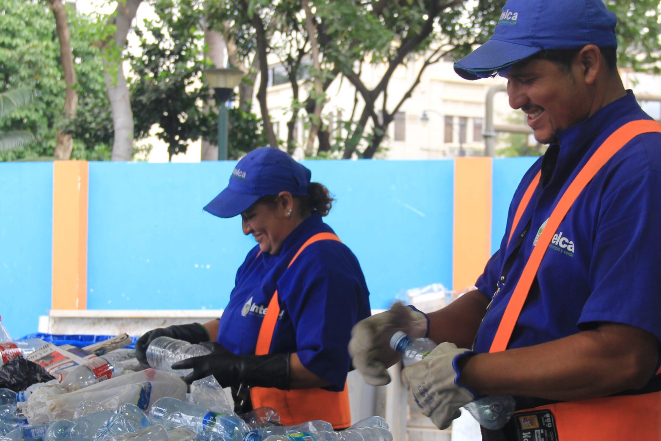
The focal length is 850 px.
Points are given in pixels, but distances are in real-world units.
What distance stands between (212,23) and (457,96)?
30.0m

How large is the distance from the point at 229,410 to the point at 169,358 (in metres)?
0.71

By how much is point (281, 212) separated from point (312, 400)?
81 centimetres

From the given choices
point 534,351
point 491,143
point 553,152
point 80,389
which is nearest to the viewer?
point 534,351

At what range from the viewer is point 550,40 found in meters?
1.99

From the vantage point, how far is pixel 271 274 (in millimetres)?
3587

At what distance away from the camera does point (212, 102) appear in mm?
14180

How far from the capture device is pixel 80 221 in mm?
12342

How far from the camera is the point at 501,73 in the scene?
2142 mm

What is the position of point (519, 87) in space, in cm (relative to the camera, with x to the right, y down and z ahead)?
(47, -33, 211)

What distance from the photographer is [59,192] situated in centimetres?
1246

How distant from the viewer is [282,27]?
13.2 m

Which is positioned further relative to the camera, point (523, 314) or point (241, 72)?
point (241, 72)

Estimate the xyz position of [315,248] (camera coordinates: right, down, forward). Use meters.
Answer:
(-0.06, 0.12, 3.48)

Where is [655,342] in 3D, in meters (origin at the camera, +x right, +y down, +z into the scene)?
(0.71, 0.26, 1.81)

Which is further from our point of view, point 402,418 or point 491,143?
point 491,143

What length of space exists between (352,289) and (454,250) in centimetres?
801

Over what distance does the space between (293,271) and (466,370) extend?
1.61 meters

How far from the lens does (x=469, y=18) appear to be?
13.2 m

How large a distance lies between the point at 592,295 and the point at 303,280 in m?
1.73

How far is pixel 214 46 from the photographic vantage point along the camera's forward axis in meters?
13.7

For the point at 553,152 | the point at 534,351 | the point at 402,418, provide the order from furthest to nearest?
1. the point at 402,418
2. the point at 553,152
3. the point at 534,351
